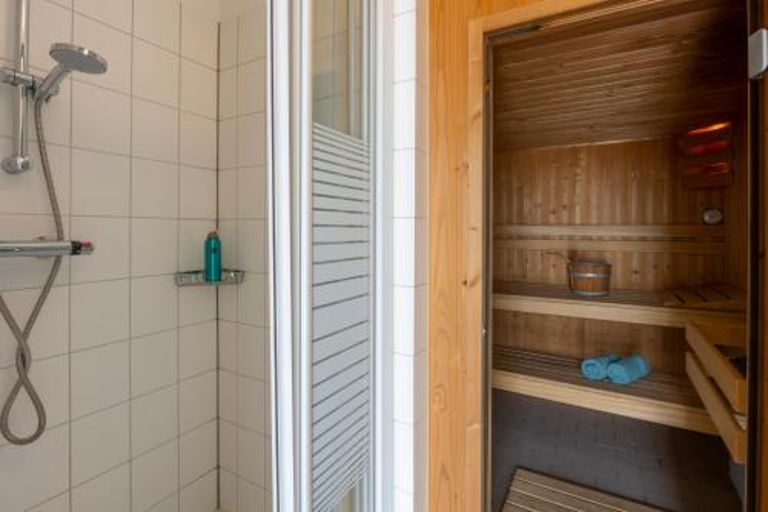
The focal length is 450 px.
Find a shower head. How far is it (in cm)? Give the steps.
Location: (69, 65)
Opposite edges: (37, 89), (96, 53)
Span in the image = sqrt((96 - 37)**2 + (89 - 53)**2) = 69 px
Physical span ~ 16.7 cm
Depth = focal length * physical span / span in the image = 450 * 16.7 / 69 = 108.9 cm
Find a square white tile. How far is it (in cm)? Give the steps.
Location: (99, 379)
Opposite edges: (76, 417), (122, 342)
Span in the image = sqrt((122 - 76)**2 + (417 - 342)**2) = 88 px
Physical span ~ 27.0 cm
Depth = focal length * physical span / span in the image = 450 * 27.0 / 88 = 138.1 cm
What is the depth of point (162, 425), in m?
1.521
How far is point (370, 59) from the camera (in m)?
1.126
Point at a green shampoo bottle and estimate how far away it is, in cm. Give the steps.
Location: (212, 257)
Opposite edges: (212, 231), (212, 282)
Span in the image = 282 - 231 = 51 px
Physical span ~ 17.6 cm
Depth = focal length * physical span / span in the image = 450 * 17.6 / 51 = 155.3 cm
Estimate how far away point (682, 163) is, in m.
2.145
